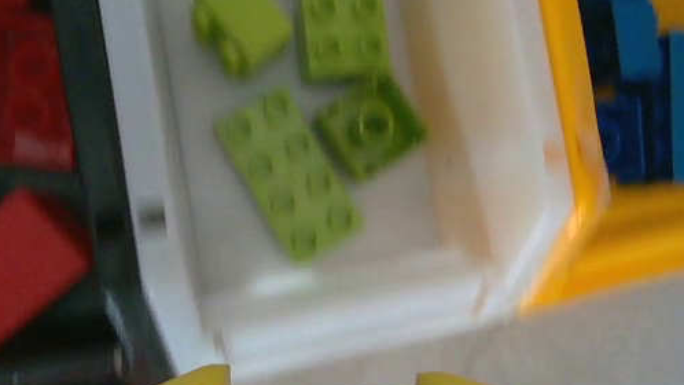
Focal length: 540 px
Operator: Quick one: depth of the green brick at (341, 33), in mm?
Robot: About 201 mm from the camera.
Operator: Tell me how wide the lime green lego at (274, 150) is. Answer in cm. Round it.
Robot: Around 3 cm, I'd say.
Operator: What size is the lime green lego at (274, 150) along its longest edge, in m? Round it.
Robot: 0.06 m or so.
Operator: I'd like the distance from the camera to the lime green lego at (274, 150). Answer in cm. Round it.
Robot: 20 cm.
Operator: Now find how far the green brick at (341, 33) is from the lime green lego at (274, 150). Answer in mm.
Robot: Around 50 mm.
